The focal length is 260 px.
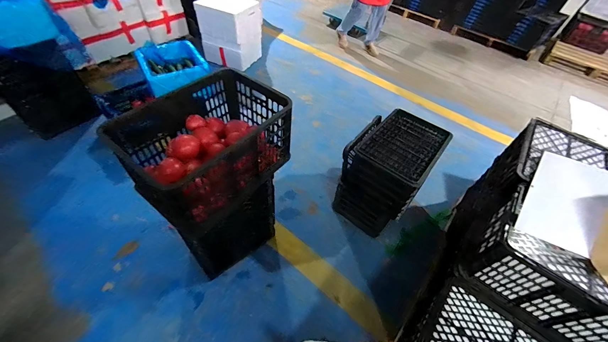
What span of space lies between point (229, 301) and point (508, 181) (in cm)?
131.7

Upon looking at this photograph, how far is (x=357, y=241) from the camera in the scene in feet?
4.78

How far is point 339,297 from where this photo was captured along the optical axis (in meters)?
1.21

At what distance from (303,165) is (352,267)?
70.4 cm

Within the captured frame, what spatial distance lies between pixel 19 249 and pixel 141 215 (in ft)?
2.14

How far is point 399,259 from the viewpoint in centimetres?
143.0

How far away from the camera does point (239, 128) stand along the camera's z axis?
38.89 inches

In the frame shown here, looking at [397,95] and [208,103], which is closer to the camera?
[208,103]

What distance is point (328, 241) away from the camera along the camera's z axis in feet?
4.80

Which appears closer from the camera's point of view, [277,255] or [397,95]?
[277,255]

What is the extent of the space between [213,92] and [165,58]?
1.54 meters

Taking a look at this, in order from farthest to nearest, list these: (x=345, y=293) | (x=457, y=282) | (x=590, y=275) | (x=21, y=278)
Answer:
1. (x=21, y=278)
2. (x=345, y=293)
3. (x=457, y=282)
4. (x=590, y=275)

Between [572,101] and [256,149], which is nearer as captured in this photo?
[256,149]

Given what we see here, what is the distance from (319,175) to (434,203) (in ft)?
2.38

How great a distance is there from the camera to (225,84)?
3.302 feet

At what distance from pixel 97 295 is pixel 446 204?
1922mm

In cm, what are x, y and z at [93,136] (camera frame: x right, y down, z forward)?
(-167.4, -27.3, 208.2)

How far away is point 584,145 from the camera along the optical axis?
1082 millimetres

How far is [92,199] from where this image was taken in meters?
1.72

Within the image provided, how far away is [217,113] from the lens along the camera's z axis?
1.06 metres

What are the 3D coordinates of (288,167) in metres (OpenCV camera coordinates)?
(-0.100, -0.022, 1.732)

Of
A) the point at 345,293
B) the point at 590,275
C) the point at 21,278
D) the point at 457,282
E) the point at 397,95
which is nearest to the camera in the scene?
the point at 590,275

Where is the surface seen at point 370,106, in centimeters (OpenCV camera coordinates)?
(60.8, -58.5, 238.6)
